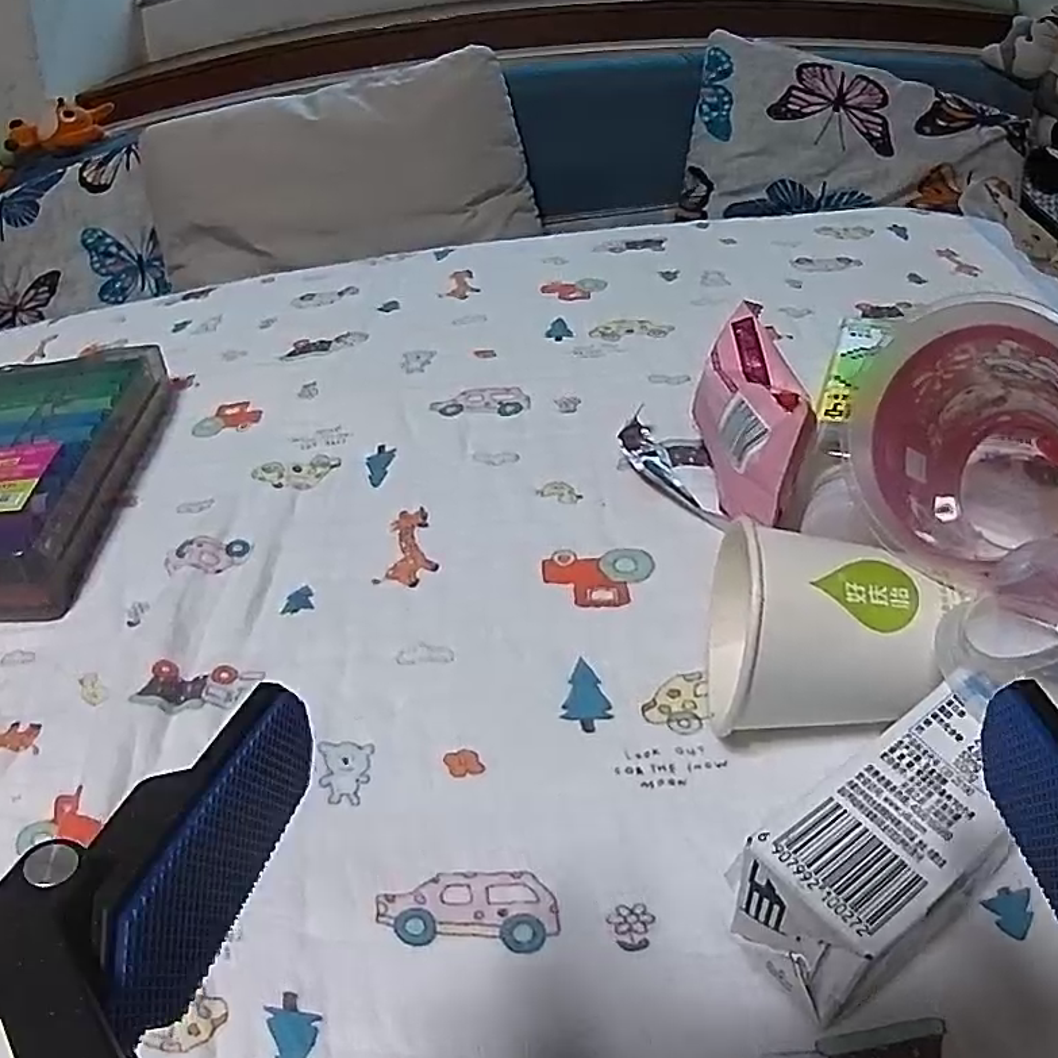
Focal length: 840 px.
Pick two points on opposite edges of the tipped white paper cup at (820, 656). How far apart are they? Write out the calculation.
True size ≈ 5.6 cm
Opposite edges: (808, 726), (842, 543)
Size in pixels = sqrt((842 - 808)^2 + (726 - 543)^2) = 186 px
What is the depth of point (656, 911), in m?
0.215
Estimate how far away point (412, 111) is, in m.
1.127
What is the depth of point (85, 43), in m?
1.327
